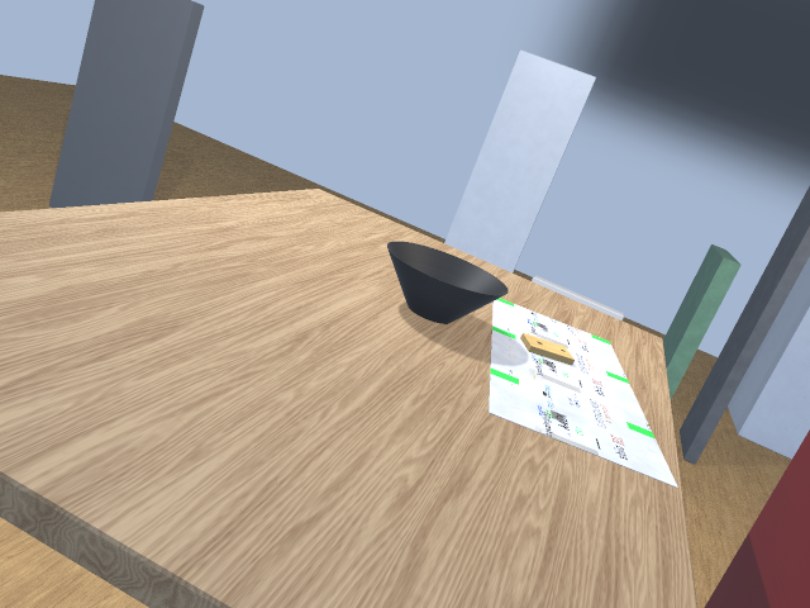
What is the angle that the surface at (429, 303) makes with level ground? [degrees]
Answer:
about 51°
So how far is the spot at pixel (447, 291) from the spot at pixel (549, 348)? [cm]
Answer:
about 20 cm
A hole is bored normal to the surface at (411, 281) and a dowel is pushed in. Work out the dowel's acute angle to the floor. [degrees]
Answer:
about 39°
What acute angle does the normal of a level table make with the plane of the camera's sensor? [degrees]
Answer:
about 16°
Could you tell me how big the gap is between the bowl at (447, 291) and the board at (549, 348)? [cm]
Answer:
about 8 cm
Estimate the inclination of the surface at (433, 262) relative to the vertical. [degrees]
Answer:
about 38°
